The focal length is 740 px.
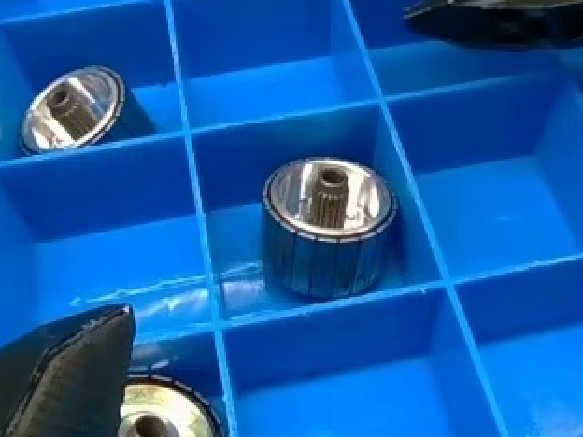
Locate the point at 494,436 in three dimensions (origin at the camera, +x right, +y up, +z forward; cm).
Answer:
(4.1, -4.4, 14.9)

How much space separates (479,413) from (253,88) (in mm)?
132

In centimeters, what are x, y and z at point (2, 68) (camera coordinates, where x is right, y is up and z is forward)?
(-8.0, 4.2, 20.6)

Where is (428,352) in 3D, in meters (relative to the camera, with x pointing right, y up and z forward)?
(0.034, -0.033, 0.184)

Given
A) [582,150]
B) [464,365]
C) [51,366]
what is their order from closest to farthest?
1. [51,366]
2. [464,365]
3. [582,150]

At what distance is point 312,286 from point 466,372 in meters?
0.045

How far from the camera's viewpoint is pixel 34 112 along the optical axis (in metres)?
0.201

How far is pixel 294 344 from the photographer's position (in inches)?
6.76

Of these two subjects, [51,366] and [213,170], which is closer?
[51,366]

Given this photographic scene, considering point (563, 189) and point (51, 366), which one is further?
point (563, 189)

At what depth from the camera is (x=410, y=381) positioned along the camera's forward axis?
0.183 metres

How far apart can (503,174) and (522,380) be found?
0.065 m

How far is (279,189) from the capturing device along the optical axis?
188mm

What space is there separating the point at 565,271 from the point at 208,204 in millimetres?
97

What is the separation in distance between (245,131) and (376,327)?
0.062 meters

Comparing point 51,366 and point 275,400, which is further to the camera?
point 275,400

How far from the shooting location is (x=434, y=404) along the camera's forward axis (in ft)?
0.589

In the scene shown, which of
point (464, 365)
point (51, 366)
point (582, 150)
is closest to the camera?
point (51, 366)

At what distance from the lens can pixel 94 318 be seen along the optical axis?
0.093 m

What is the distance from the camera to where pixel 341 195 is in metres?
0.186

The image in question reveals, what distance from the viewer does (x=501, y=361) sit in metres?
0.187

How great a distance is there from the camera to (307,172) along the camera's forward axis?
0.628 feet

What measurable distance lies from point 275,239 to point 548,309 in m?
0.070
